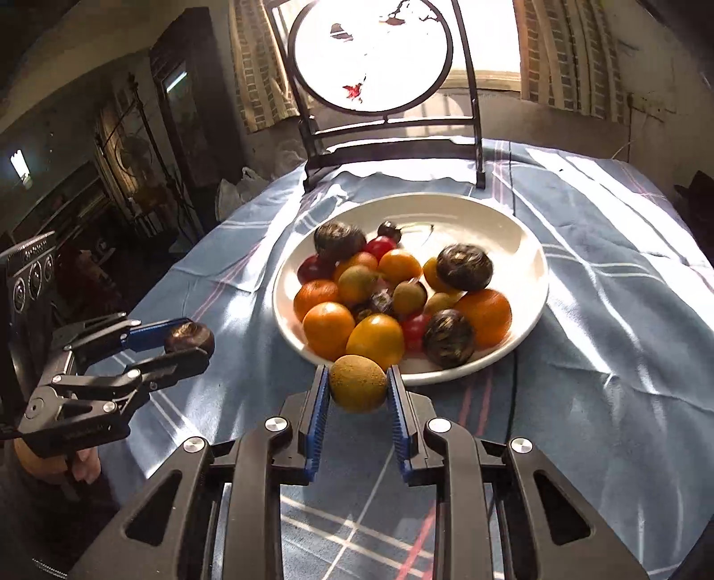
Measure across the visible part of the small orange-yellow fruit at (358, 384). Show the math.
Physical span ≈ 2.6 cm
Edges: (358, 355), (358, 412)
Span in pixels = 412 - 355 = 57 px
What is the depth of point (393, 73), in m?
0.363
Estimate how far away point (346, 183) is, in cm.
48.4
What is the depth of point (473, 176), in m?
0.432
